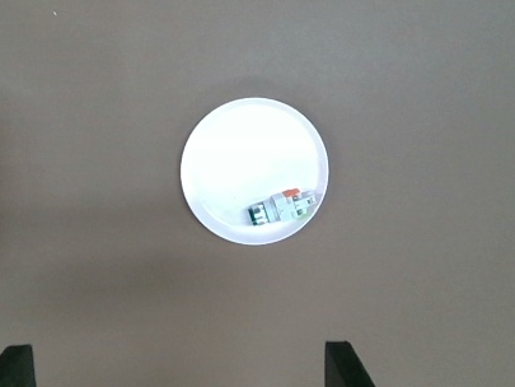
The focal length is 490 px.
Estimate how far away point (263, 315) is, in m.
0.65
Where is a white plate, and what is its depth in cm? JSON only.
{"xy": [253, 150], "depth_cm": 62.3}
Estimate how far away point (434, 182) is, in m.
0.63
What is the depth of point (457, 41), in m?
0.61
